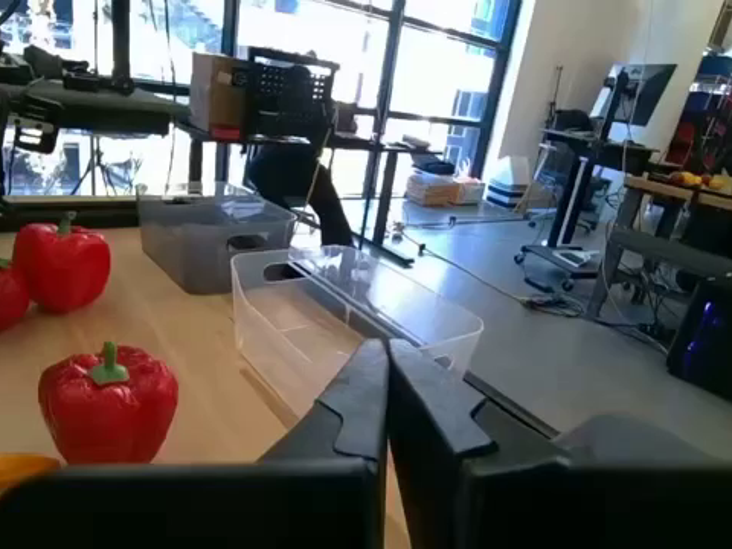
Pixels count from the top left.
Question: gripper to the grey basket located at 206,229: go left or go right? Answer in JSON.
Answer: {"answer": "left"}

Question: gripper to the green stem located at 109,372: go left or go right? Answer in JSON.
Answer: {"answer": "left"}

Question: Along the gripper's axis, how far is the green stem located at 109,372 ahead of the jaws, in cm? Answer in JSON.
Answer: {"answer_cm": 14.1}

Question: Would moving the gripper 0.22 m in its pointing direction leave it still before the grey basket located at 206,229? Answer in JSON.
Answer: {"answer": true}

